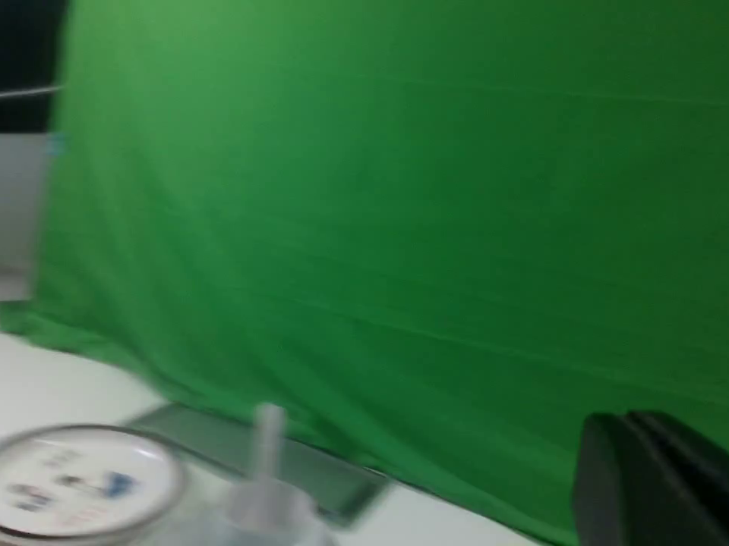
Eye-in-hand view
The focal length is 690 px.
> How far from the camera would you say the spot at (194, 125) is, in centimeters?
83.8 centimetres
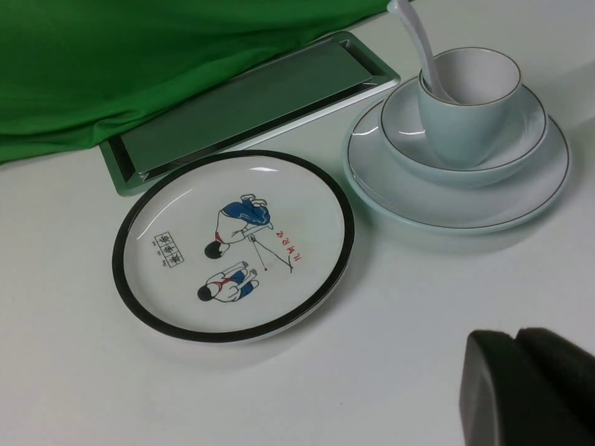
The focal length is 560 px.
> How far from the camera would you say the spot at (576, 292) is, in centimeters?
39.1 centimetres
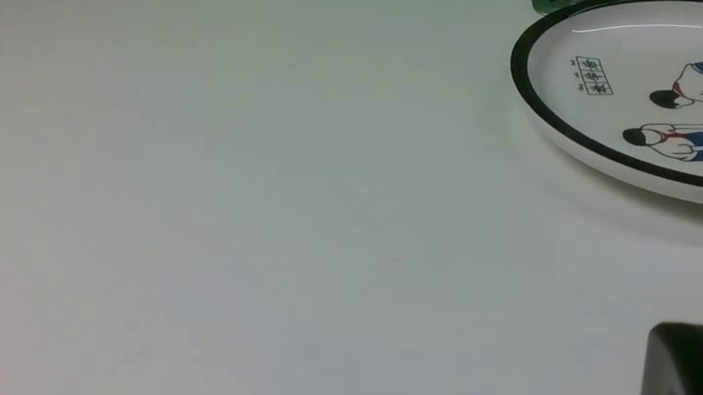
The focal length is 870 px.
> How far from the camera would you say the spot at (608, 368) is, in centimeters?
29.8 centimetres
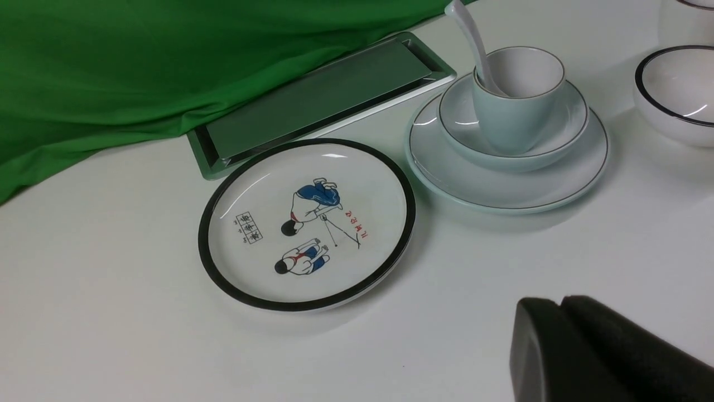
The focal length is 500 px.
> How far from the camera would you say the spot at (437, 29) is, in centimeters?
63.3 centimetres
